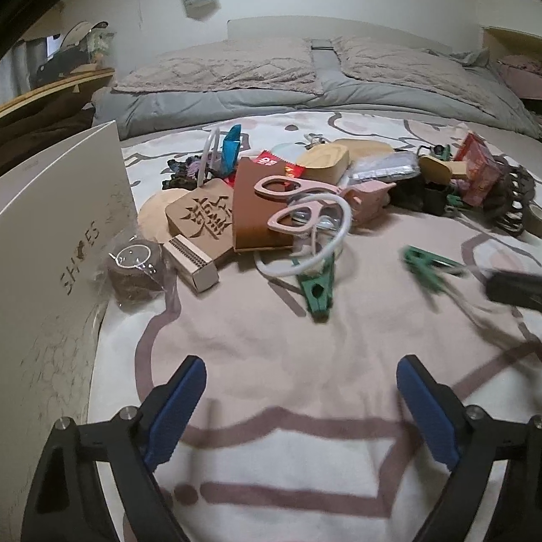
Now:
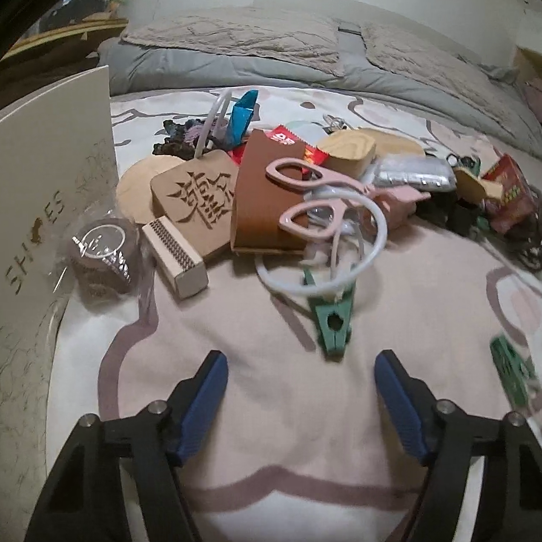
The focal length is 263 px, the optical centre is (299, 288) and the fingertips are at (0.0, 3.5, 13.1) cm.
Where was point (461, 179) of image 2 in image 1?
[426, 164]
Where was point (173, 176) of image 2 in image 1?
[182, 204]
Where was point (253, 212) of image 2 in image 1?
[247, 221]
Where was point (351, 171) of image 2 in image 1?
[326, 178]
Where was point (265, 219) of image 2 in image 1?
[256, 224]
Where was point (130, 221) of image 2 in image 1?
[152, 241]
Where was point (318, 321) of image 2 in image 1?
[305, 293]
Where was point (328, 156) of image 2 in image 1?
[305, 169]
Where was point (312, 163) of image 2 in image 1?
[292, 177]
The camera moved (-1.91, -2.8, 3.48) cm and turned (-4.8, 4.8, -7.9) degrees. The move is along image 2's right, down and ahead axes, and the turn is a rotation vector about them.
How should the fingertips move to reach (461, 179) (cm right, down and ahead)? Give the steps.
In image 1: (426, 164)
Lens distortion: too large to triangulate
Estimated depth ≈ 20.0 cm
Right of the camera ≈ 15.6 cm
Down from the camera ≈ -10.5 cm
From the fingertips = (right, down, depth) - fingertips = (15.6, -10.5, 20.0) - (0.0, 3.5, 13.1) = (15.6, -14.0, 6.9) cm
If I closed now, would that point be between the fingertips? no
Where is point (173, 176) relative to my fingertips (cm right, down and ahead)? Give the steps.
In image 1: (182, 204)
Lens distortion: too large to triangulate
Estimated depth ≈ 15.6 cm
Right of the camera ≈ -8.8 cm
Down from the camera ≈ -7.8 cm
From the fingertips = (right, down, depth) - fingertips = (-8.8, -7.8, 15.6) - (0.0, 3.5, 13.1) = (-8.8, -11.3, 2.5) cm
If I closed now, would that point be between the fingertips? no
